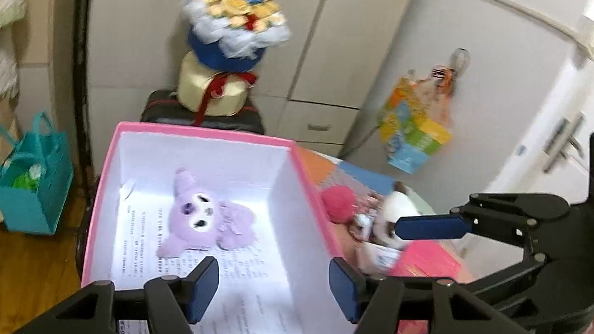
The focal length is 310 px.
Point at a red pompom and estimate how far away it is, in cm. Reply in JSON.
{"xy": [337, 198], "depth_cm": 44.4}
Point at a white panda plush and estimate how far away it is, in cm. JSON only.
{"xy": [396, 206], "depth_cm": 40.3}
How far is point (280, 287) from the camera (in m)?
0.341
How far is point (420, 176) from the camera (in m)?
0.938
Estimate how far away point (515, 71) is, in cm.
58.3
